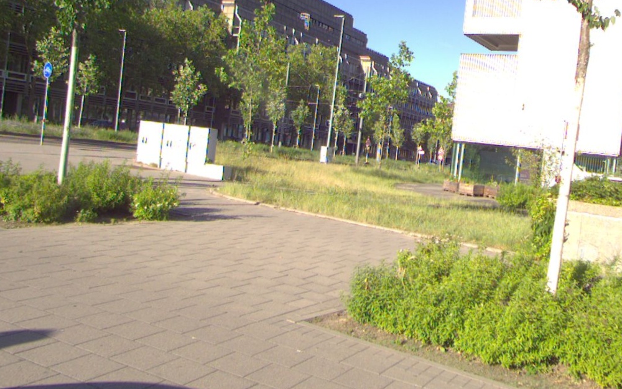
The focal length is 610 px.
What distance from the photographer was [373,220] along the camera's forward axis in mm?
10895

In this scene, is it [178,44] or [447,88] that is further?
[178,44]

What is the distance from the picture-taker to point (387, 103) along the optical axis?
1413 inches

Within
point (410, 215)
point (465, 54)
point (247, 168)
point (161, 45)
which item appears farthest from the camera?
point (161, 45)

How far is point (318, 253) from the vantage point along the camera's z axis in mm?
7763

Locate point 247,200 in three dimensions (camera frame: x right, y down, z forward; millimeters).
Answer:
(-1218, 105, 12570)

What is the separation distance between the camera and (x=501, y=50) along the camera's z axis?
123 ft

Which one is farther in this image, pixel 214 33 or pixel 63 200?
pixel 214 33

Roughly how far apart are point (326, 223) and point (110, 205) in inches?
134

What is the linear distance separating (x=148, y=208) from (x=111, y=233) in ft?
3.52

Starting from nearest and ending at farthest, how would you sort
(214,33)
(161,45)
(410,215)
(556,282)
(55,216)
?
(556,282), (55,216), (410,215), (161,45), (214,33)

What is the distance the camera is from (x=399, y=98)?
36.2m

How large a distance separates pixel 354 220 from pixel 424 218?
4.96ft

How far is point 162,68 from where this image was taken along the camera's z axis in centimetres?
7173

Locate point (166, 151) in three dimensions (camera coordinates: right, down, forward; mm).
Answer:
(-4543, -1353, 20437)

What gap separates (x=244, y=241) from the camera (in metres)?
8.09

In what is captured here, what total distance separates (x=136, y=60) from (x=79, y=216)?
216 feet

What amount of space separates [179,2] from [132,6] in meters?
67.7

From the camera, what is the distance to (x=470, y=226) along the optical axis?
12.1 meters

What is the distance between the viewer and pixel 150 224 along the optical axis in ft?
28.7

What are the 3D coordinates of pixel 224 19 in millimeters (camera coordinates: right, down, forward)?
(-10960, -21838, 80914)

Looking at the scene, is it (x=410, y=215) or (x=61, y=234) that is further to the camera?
(x=410, y=215)

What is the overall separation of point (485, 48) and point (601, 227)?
103 ft
